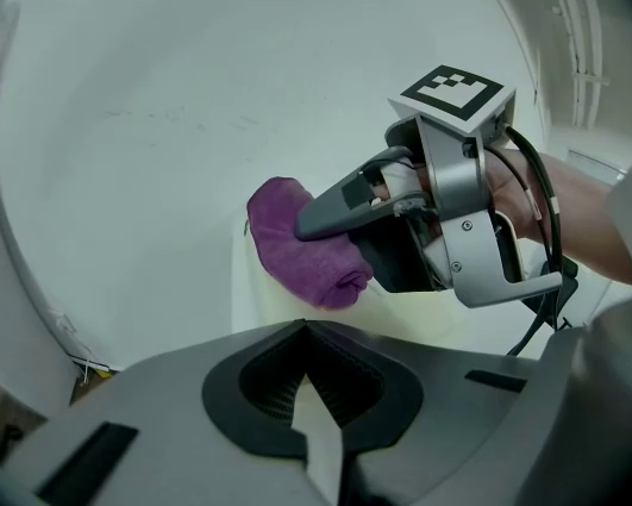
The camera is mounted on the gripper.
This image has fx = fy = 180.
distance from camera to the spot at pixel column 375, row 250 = 14.1 cm
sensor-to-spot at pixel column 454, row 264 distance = 8.4 cm
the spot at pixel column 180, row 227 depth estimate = 30.4 cm
